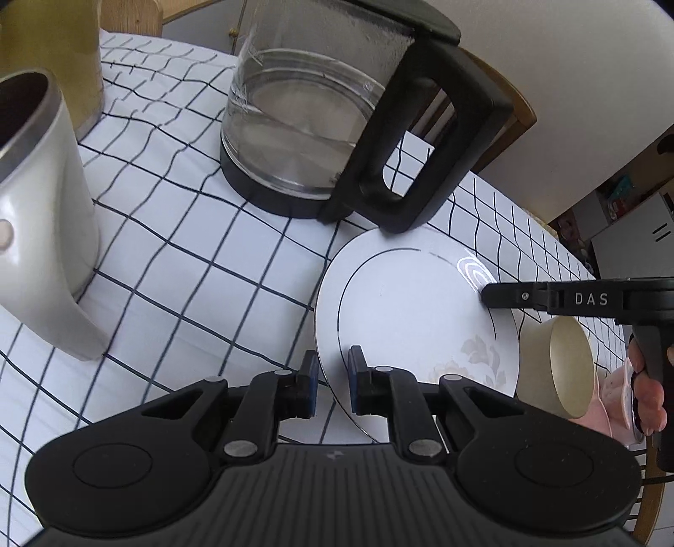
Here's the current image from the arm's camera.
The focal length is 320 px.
<question>Tell me how far into the scene the surface at (x=266, y=317) sits, measured from the camera.</question>
<answer>21.1 cm</answer>
<question>Give me the range from the camera to the surface at (x=199, y=132).</question>
<answer>25.1 cm</answer>
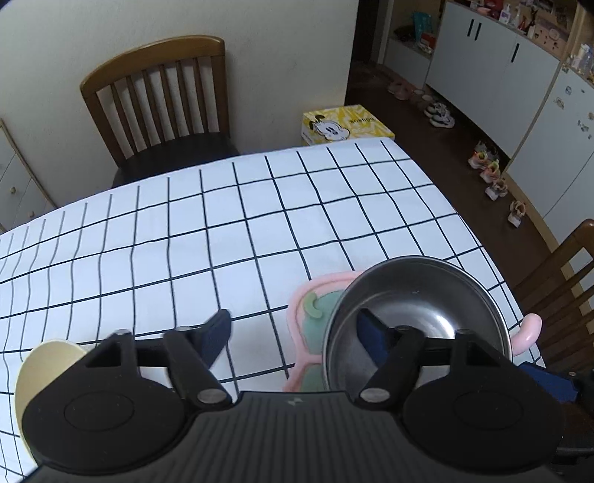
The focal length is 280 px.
<question>Tell me how far into the scene the surface at (x=374, y=298) sits, measured from the camera.</question>
<answer>16.9 cm</answer>
<question>Give me the range from the camera to the surface at (x=408, y=368).</question>
<answer>7.1 cm</answer>
